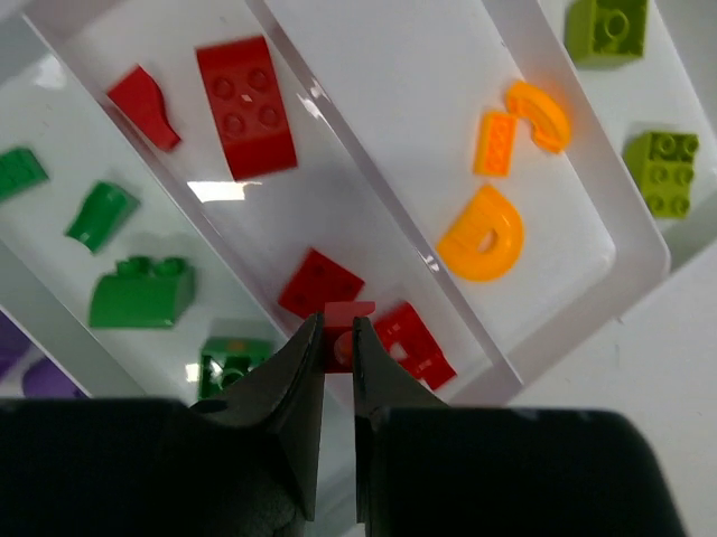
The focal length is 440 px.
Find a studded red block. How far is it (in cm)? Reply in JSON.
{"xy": [247, 90], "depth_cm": 19.3}
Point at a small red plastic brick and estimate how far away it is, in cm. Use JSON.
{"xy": [348, 317], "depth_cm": 13.9}
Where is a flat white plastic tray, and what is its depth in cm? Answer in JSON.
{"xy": [653, 255], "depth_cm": 23.5}
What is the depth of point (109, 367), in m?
0.21
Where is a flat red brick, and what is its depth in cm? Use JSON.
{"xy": [319, 282], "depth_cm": 21.3}
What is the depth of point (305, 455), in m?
0.09
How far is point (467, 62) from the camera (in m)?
0.23
